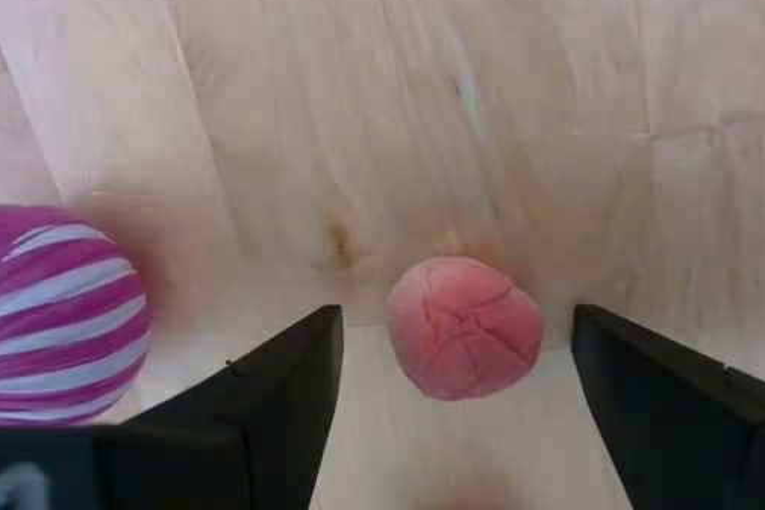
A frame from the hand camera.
> need to line up on the striped magenta ball located at (29, 315), how much each way
Use inches. Format: JSON Positive means right and down.
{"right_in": -3.3, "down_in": -0.3}
